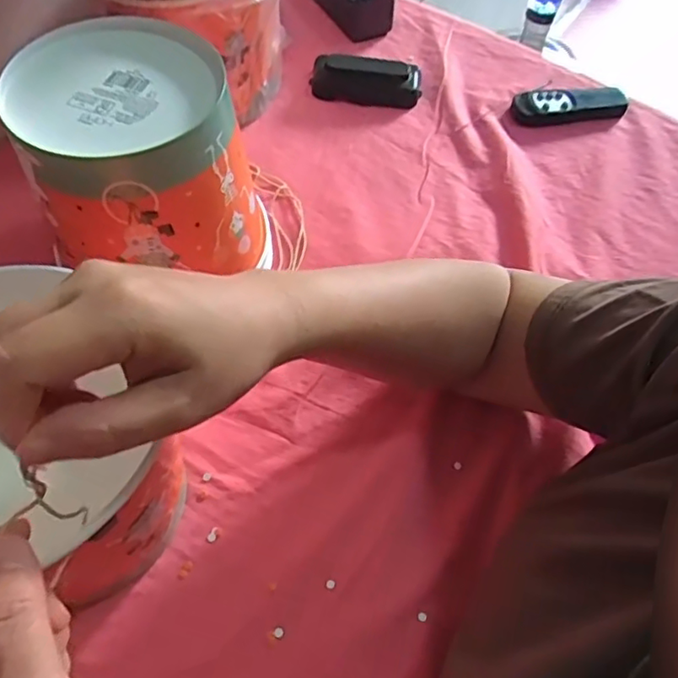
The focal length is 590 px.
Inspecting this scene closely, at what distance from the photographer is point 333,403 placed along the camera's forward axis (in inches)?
16.68

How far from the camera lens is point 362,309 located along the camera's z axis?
11.64 inches

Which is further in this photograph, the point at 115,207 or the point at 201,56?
the point at 201,56

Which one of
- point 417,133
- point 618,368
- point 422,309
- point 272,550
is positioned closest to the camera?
point 618,368

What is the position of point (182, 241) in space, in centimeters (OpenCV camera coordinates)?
(-10.0, -6.2, 38.0)

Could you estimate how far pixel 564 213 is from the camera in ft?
1.759

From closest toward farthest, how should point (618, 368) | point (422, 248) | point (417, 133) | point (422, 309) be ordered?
point (618, 368), point (422, 309), point (422, 248), point (417, 133)

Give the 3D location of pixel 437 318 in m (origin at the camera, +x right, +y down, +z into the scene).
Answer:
(0.055, -0.012, 0.335)

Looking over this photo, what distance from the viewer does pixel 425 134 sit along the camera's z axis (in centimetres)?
57.7

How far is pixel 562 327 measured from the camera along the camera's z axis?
0.330 m

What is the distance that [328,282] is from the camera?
11.50 inches

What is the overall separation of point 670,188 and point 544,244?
6.34 inches

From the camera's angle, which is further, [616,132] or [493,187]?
[616,132]

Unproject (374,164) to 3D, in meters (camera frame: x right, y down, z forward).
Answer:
(0.033, -0.162, 0.551)

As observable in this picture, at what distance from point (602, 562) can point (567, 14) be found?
2741 millimetres

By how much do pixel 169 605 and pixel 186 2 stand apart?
41.7cm

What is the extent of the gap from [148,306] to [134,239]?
0.603 ft

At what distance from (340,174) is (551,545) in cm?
37.0

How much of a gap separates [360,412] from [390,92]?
34.6cm

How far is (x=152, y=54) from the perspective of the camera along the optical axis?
381mm

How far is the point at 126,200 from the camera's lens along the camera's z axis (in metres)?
0.343

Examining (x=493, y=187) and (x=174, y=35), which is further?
(x=493, y=187)

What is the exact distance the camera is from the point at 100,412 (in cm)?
20.2
